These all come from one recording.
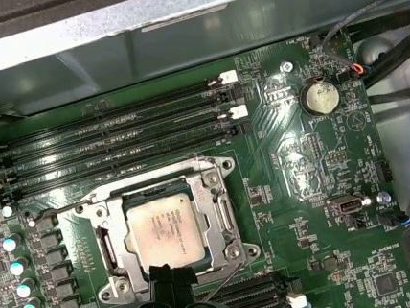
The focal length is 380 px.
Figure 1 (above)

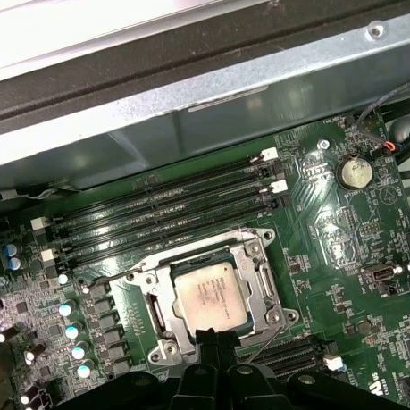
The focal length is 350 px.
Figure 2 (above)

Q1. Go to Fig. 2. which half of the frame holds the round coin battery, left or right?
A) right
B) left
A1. A

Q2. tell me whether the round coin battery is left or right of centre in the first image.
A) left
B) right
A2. B

